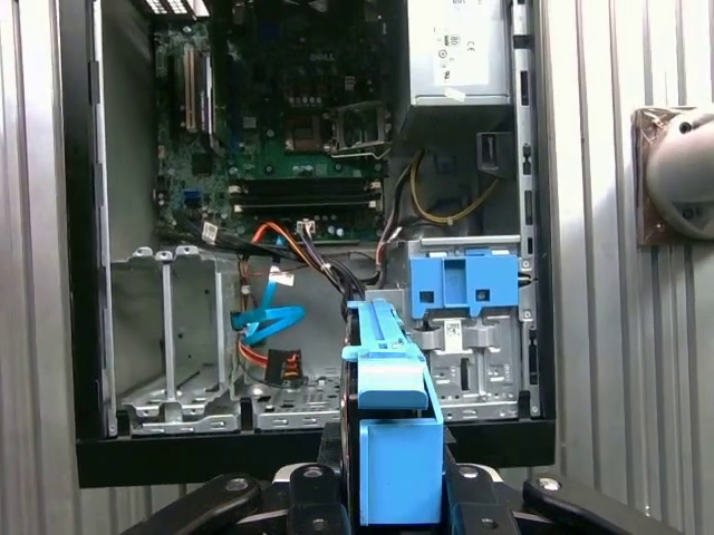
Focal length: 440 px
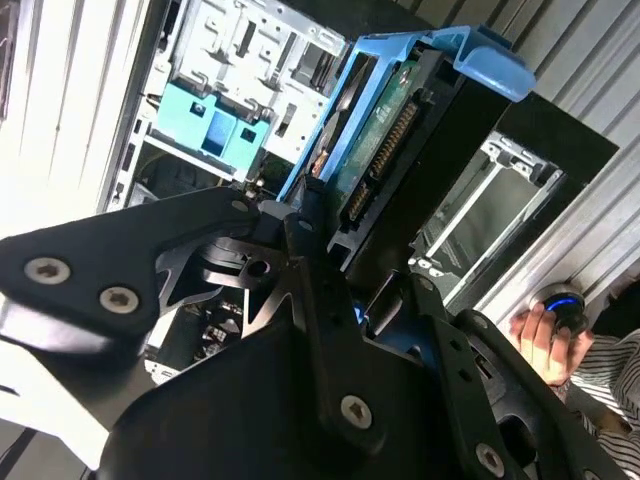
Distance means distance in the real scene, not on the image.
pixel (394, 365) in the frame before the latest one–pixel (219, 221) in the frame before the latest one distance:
40 centimeters
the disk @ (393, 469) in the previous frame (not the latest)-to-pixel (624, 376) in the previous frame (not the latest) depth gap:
41 centimeters
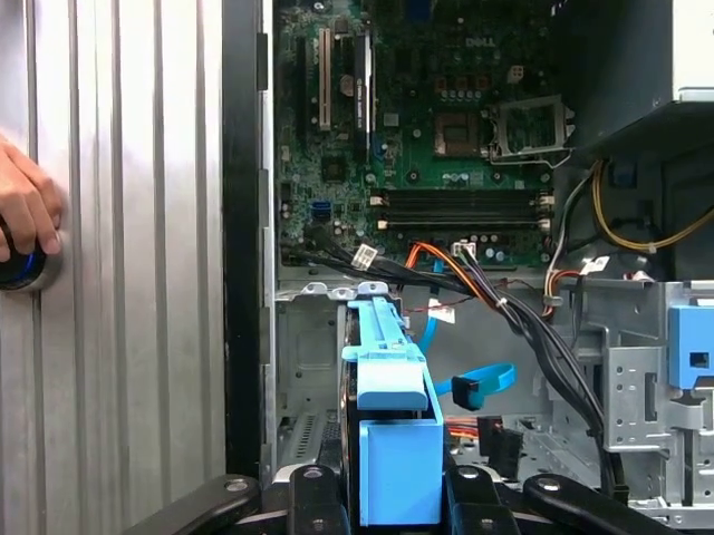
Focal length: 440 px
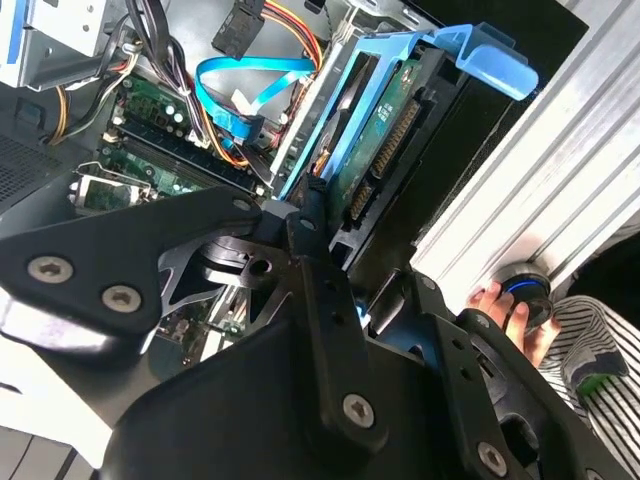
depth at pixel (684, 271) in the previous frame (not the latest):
38 centimeters
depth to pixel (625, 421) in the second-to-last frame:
25 centimeters
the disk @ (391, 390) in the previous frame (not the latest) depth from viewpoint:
11 centimeters
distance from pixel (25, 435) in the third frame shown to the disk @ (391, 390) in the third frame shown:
46 centimeters
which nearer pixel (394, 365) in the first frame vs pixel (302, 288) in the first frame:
pixel (394, 365) in the first frame
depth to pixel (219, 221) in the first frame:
48 centimeters
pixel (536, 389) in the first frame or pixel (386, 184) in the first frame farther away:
pixel (386, 184) in the first frame
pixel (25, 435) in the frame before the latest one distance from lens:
41 centimeters
